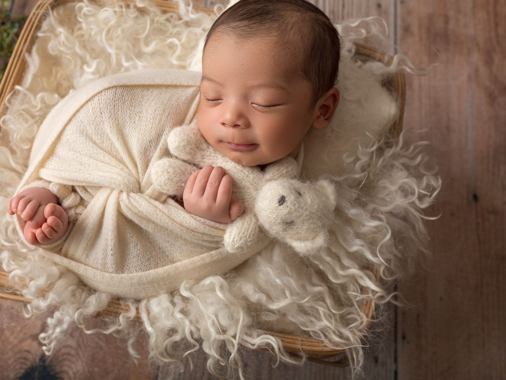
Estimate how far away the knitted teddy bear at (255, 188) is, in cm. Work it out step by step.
Edge pixels: (151, 168), (328, 233)
Actual span ≈ 13.5 cm
Span in pixels = √((328 − 151)² + (233 − 168)²) = 189 px
Focal length ≈ 640 px
Distance = focal length × actual span / span in pixels = 640 × 13.5 / 189 = 45.7 cm
